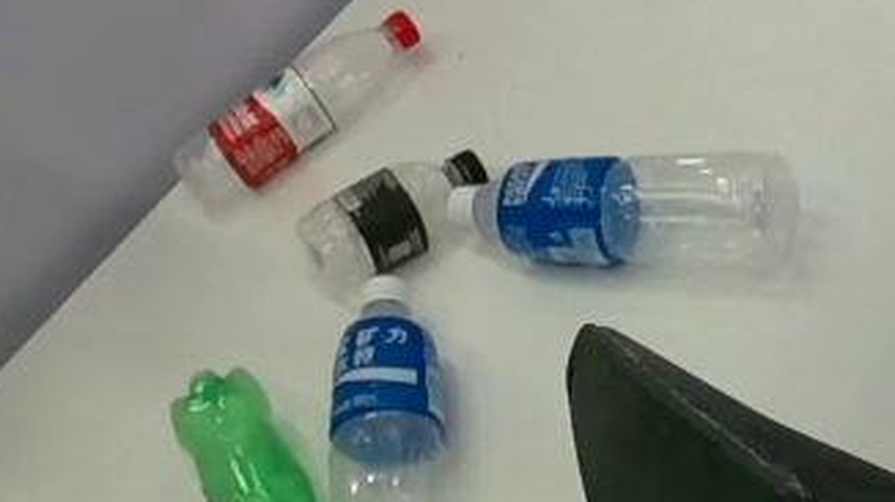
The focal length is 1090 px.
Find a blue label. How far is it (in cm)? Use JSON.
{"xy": [550, 198], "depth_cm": 63.9}
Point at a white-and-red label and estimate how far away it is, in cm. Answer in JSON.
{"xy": [281, 119], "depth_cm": 86.4}
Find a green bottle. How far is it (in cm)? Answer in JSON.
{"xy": [256, 489], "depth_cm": 62.4}
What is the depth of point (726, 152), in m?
0.615
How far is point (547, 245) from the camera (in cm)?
64.8
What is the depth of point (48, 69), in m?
0.906
